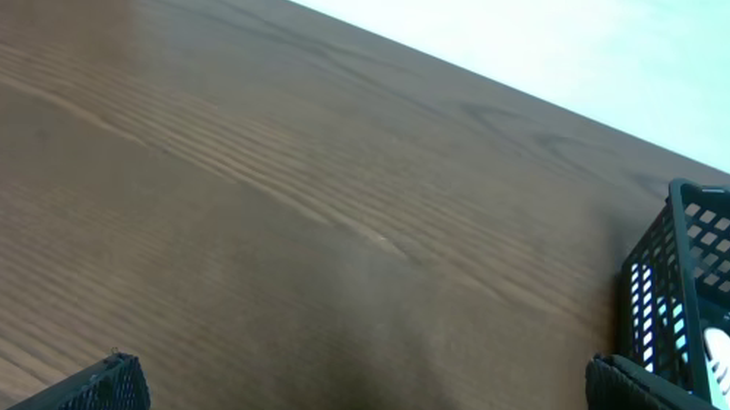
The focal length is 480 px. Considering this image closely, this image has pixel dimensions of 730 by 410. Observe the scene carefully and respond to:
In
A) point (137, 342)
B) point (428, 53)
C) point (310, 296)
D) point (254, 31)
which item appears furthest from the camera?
point (428, 53)

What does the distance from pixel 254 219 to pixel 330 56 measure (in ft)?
0.889

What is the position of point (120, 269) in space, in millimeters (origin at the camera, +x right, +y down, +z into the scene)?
(-147, 39, 282)

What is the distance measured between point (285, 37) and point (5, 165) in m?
0.319

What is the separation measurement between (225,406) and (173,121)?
0.244 m

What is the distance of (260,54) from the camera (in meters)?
0.503

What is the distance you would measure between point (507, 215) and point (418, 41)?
28.6cm

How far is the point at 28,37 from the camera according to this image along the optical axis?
426 mm

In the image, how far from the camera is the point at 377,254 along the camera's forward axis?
341 millimetres

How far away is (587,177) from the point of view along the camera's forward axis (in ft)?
1.594

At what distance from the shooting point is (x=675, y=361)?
24.2 centimetres

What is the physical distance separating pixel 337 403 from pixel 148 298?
0.411ft

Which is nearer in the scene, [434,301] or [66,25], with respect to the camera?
[434,301]

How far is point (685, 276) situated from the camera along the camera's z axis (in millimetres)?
266

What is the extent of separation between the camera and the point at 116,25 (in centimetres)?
47.6

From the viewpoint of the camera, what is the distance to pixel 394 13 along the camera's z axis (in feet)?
1.906

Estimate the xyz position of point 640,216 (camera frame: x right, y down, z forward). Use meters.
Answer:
(0.267, 0.011, 0.460)

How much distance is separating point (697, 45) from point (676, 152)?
0.432 feet

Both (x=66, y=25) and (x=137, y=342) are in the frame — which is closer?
(x=137, y=342)

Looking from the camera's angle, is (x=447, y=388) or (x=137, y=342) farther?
(x=447, y=388)

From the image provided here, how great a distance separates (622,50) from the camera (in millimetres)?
521

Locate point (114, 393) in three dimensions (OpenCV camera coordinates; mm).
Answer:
(-46, 35, 85)

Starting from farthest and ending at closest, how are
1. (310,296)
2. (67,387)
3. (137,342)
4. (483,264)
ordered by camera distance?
(483,264), (310,296), (137,342), (67,387)
